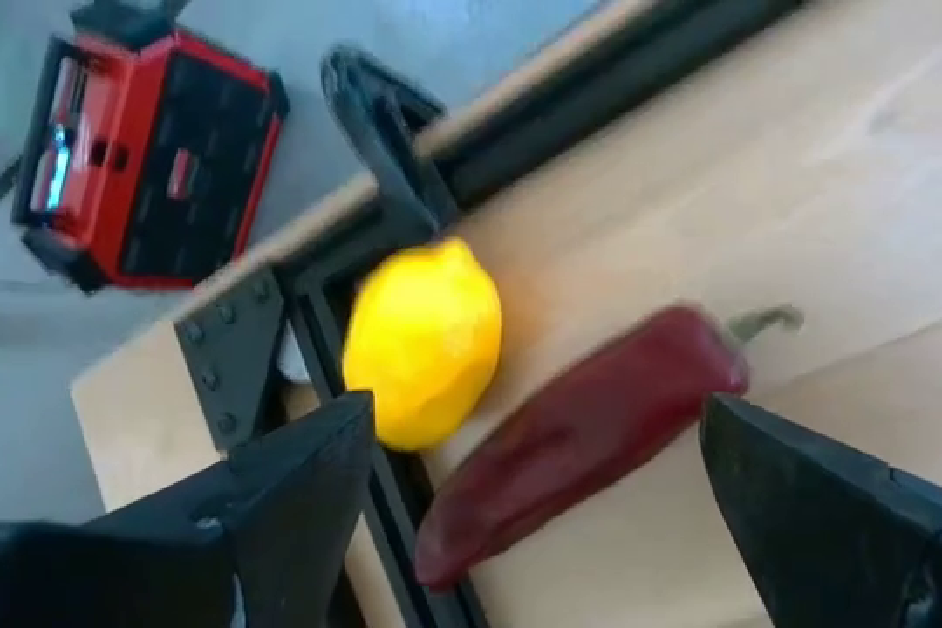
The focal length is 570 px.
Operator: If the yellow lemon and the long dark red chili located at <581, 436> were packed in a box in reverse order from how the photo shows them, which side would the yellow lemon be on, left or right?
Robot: right
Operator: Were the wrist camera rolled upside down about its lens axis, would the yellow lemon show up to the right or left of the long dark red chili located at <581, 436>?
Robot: right
